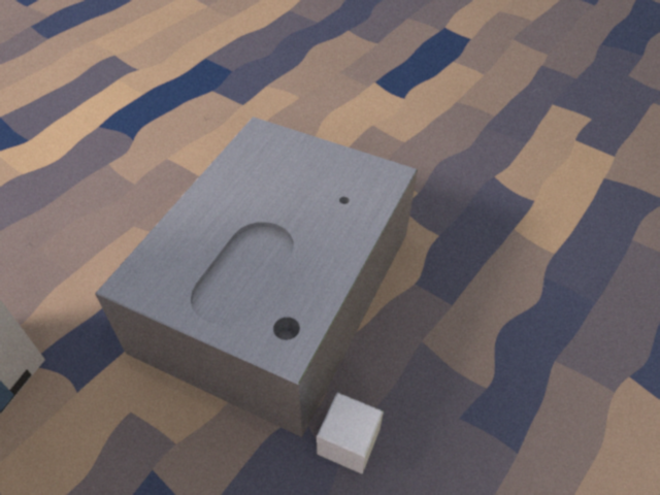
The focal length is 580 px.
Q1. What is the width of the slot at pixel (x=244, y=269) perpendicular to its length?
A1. about 1.1 in

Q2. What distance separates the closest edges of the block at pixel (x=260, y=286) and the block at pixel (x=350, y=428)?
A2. about 0.3 in

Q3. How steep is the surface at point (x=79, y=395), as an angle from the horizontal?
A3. about 0°

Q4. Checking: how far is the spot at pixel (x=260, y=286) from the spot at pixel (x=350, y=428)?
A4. about 2.5 in

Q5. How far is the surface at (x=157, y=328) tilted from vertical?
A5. about 0°

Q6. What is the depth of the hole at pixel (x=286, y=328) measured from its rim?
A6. about 0.4 in

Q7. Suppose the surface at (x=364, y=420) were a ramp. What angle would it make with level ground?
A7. about 0°

